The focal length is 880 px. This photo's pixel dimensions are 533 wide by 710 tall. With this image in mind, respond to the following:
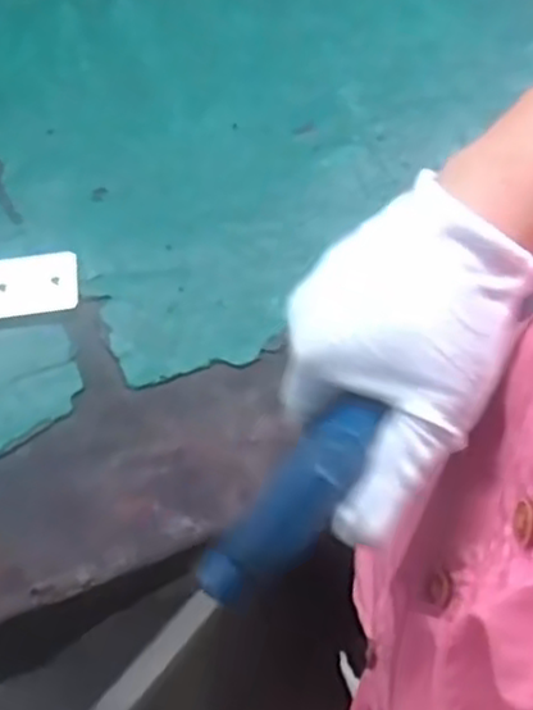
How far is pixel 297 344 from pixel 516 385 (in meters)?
0.073

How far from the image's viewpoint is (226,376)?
537mm

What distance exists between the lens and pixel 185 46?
0.623 metres

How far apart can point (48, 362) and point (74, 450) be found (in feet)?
0.195

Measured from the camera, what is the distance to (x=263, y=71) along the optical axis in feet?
2.018

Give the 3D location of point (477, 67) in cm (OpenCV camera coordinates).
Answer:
(15.2, -20.7, 60.6)

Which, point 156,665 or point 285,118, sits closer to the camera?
point 156,665

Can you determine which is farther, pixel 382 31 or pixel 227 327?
pixel 382 31

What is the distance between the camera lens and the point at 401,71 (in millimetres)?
610

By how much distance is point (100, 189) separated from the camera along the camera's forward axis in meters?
0.584

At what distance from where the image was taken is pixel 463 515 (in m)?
0.310

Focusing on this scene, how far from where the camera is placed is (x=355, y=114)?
1.968 feet

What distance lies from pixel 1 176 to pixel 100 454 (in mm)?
205

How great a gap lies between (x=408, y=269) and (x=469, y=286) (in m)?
0.021

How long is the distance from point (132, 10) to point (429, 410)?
1.507 feet

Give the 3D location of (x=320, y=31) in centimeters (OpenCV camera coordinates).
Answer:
(4.0, -23.8, 62.3)

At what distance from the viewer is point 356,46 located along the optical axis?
616 mm

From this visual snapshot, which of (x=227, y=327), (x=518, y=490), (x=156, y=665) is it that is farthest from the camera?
(x=227, y=327)

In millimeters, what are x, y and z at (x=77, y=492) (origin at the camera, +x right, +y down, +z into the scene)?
(-106, 76, 517)

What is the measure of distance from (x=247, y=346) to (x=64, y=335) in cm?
11.3

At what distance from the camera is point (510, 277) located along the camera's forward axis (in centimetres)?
28.6

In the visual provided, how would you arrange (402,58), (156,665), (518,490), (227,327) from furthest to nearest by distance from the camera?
(402,58), (227,327), (156,665), (518,490)

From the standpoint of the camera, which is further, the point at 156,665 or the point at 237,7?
the point at 237,7
